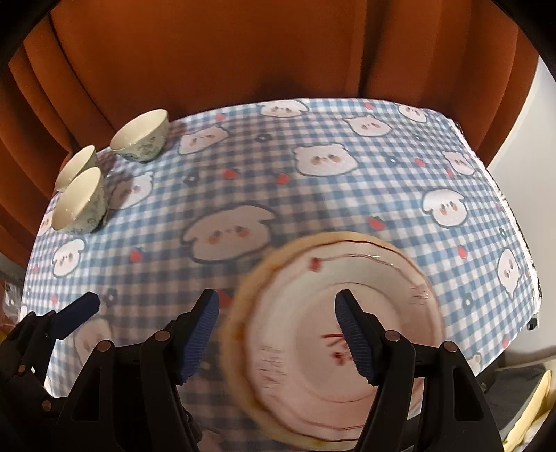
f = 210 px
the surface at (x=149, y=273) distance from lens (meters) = 0.237
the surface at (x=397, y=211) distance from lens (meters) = 0.267
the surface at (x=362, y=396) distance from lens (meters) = 0.142
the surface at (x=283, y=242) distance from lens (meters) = 0.251
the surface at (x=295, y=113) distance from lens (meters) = 0.394
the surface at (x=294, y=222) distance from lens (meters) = 0.263
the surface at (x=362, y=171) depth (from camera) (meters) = 0.305
